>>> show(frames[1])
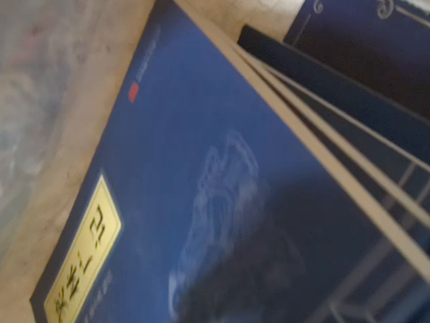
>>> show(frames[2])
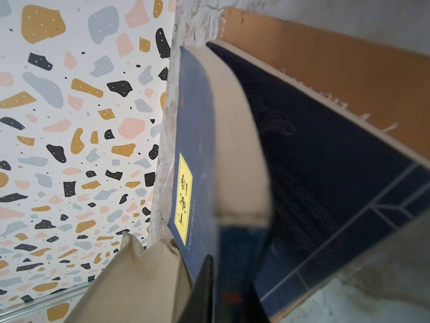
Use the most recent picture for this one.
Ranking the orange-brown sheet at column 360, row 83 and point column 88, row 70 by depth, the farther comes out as point column 88, row 70.
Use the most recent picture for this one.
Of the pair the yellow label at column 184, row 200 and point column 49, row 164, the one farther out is point column 49, row 164.
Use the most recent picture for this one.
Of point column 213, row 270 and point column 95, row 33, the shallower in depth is point column 213, row 270.
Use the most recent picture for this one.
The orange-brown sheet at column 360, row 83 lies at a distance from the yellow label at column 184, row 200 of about 13 centimetres.
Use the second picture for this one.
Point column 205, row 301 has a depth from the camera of 6 centimetres.
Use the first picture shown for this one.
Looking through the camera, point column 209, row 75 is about 12 centimetres away.
